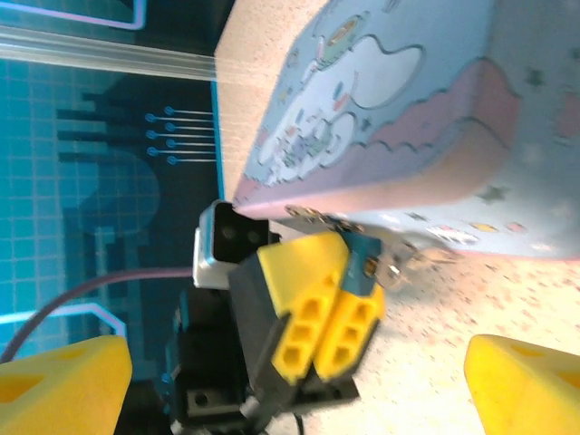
the surface at (349,143) ↔ the padlock at (363,263) distance (metres):
0.050
Euclidean distance the surface at (510,350) to the surface at (69,116) (metres):
0.815
the padlock at (363,263) distance from lens (metres):
0.142
